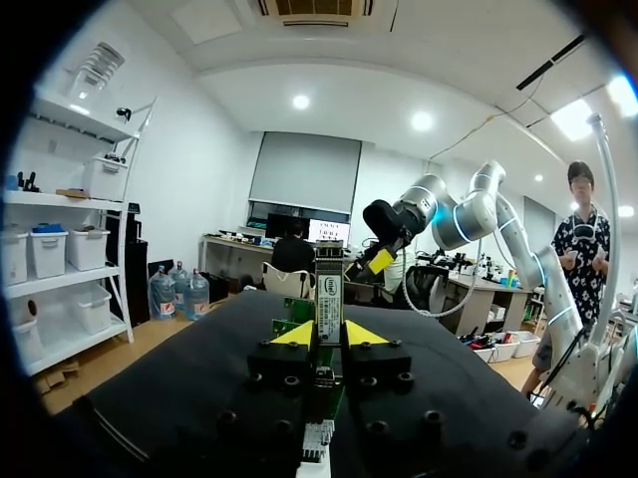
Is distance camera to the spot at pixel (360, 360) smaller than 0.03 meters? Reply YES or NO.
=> NO.
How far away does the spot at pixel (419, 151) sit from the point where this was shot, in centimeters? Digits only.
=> 292.4
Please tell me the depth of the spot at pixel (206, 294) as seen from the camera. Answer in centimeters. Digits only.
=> 170.7
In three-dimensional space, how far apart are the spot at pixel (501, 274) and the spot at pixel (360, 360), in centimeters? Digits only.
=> 343.3
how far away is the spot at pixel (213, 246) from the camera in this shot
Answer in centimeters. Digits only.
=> 278.0
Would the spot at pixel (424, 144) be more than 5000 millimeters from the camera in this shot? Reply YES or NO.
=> NO.
